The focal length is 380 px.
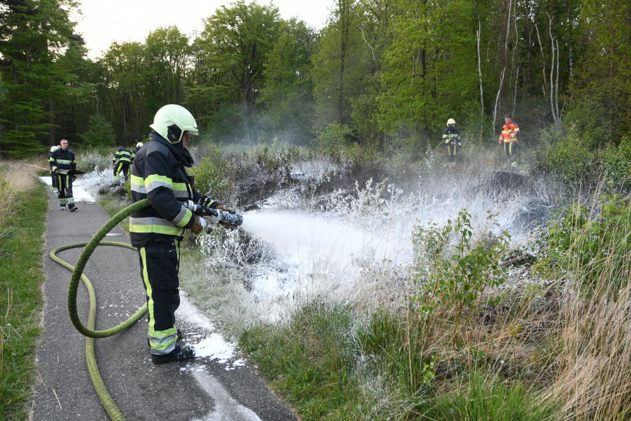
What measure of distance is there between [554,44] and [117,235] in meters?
28.4

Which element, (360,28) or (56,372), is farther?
(360,28)

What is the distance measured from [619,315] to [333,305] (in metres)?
2.06

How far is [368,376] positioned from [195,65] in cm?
5431

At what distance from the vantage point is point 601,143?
14.4 m

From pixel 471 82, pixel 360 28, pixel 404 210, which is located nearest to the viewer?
pixel 404 210

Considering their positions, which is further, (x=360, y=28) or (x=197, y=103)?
(x=197, y=103)

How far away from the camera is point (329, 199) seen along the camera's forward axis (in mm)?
8453

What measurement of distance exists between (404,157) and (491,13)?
16289mm

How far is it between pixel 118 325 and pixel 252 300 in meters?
1.38

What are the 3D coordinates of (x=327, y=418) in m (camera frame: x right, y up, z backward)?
(0.08, -1.35, -2.45)

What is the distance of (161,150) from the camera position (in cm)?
306

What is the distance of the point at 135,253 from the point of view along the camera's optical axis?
655 centimetres

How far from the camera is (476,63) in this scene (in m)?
22.2

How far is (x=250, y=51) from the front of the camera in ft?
138

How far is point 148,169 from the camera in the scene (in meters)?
3.02

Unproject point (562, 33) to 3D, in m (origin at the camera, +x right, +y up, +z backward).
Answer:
(15.78, 11.29, -24.17)

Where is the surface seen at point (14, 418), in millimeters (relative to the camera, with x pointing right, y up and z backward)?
(-1991, -1376, -2500)

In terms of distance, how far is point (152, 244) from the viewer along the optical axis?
10.3 feet

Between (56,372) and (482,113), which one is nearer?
(56,372)

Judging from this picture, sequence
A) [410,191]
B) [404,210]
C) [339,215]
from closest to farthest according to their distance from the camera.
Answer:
1. [404,210]
2. [339,215]
3. [410,191]

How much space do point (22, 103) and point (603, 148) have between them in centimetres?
3401

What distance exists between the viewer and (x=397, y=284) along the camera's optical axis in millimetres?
3424
